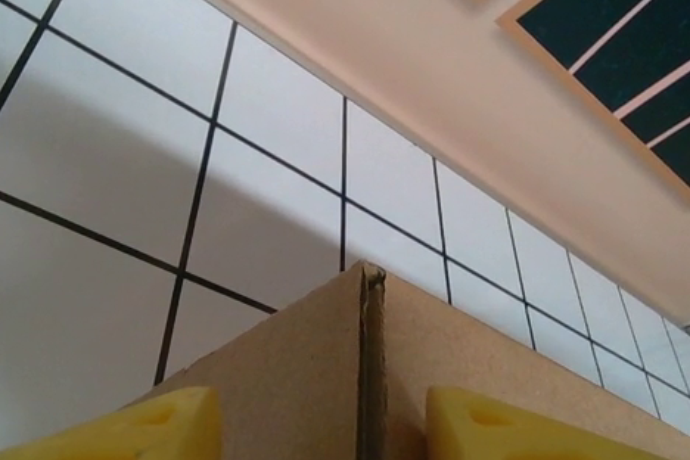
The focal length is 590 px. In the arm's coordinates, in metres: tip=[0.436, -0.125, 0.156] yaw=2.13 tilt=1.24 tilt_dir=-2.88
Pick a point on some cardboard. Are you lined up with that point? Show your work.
Cardboard: pixel (323, 385)
Spot straight below the gripper: (318, 416)
Gap right in the picture ≈ 0.002 m
Gap up in the picture ≈ 0.006 m
Picture right, in the arm's axes = (cos(yaw), sin(yaw)) = (cos(2.13), sin(2.13)) = (-0.531, 0.848)
Picture up, in the arm's axes = (-sin(yaw), cos(yaw)) = (-0.848, -0.531)
Move = gap right × picture right + gap up × picture up = 0.002 × (-0.531, 0.848) + 0.006 × (-0.848, -0.531) = (-0.006, -0.001) m
Goal = tip + move = (0.436, -0.125) + (-0.006, -0.001) = (0.430, -0.126) m
Distance to move = √((-0.006)² + (-0.001)²) = 0.006 m
Lined up (within 0.02 m)? 0.006 < 0.02, so yes
